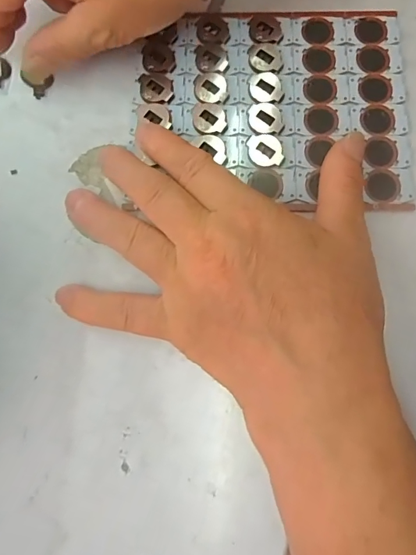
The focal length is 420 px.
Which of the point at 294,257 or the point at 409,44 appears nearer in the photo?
the point at 294,257

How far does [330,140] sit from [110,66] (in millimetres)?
130

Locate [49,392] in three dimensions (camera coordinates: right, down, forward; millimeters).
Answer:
(-72, 48, 222)

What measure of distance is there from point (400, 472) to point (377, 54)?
0.194 metres

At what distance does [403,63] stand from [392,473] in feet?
0.629

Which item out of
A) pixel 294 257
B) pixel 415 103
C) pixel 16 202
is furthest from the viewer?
pixel 16 202

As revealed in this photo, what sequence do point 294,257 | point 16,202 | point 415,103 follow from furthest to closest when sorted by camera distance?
1. point 16,202
2. point 415,103
3. point 294,257

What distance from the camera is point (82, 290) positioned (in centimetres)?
21.6

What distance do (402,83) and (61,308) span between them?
21.2 cm

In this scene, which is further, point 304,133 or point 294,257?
point 304,133

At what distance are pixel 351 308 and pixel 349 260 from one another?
2.0 centimetres

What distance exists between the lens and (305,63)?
0.684ft

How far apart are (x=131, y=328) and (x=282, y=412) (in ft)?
0.255

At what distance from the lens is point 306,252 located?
167 mm

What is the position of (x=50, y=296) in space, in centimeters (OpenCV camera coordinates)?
(-7.6, 0.5, 22.3)

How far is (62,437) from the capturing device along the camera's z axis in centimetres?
21.9

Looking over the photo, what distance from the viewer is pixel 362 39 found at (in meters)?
0.204

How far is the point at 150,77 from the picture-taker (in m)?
0.215

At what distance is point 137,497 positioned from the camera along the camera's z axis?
21.7 centimetres

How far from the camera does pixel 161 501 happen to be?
8.51 inches

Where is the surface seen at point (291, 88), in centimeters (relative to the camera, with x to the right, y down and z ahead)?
(4.6, -10.5, 20.9)

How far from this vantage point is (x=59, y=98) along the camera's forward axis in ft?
0.744
